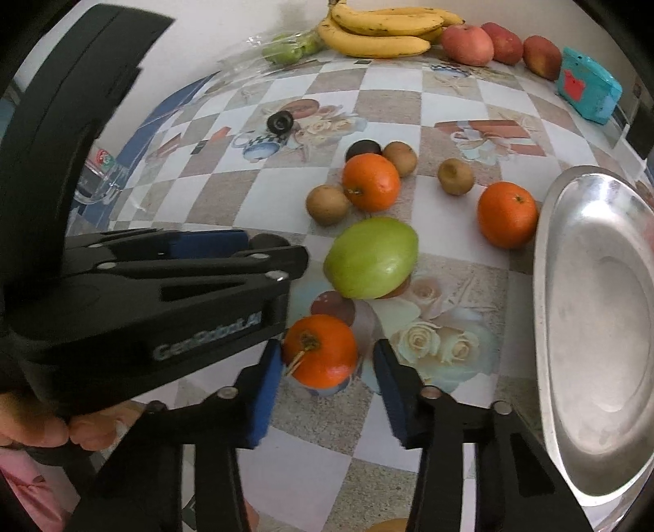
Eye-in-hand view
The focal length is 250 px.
The point at (488, 398) and the point at (291, 67): which one is nearer to the camera?
Comparing the point at (488, 398) with the point at (291, 67), the nearer to the camera is the point at (488, 398).
i need the depth for the point at (289, 110)
Seen from the camera, the point at (289, 110) lies at a depth of 9.1 inches.
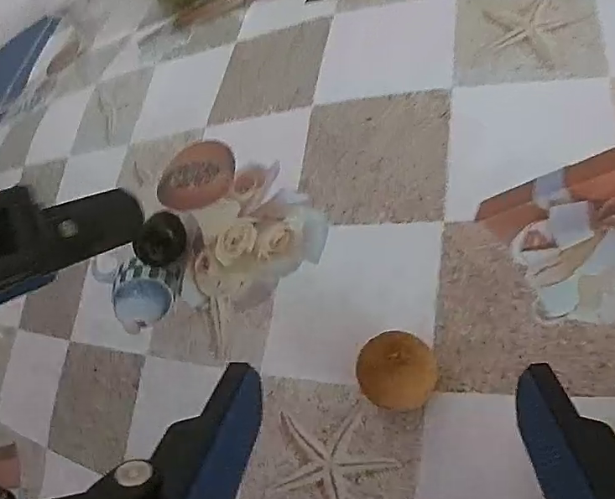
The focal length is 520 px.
The point at (96, 70) and the point at (342, 469): which one is nearer to the camera?
Comparing the point at (96, 70) with the point at (342, 469), the nearer to the camera is the point at (342, 469).
i need the depth for the point at (6, 366)
Seen from the camera, the point at (6, 366) lies at a depth of 11.4 inches.
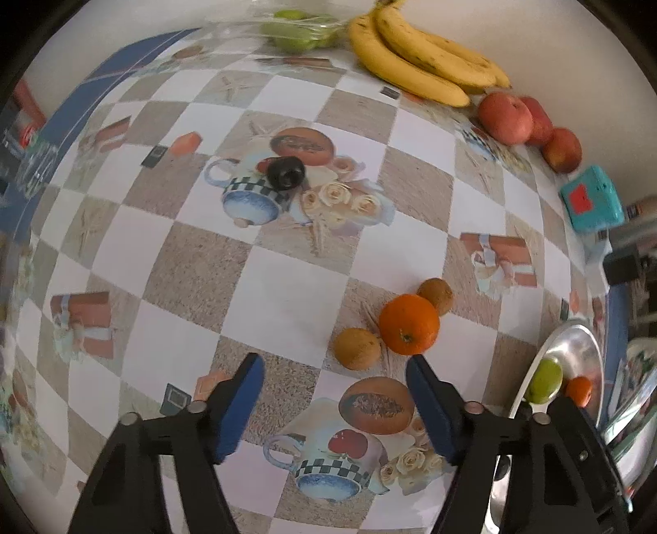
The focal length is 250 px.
The point at (259, 457) and the point at (447, 362): which one is nearer to the camera?
Comparing the point at (259, 457) with the point at (447, 362), the nearer to the camera is the point at (259, 457).
i need the depth for the point at (288, 323)
Seen from the camera, the point at (288, 323) lies at a depth of 6.1 inches.
